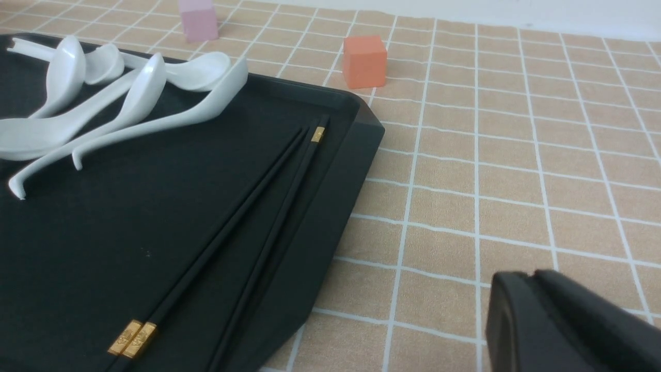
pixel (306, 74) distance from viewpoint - 48 cm
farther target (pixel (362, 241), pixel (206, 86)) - pixel (206, 86)
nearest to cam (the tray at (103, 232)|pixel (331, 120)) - the tray at (103, 232)
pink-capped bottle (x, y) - not in frame
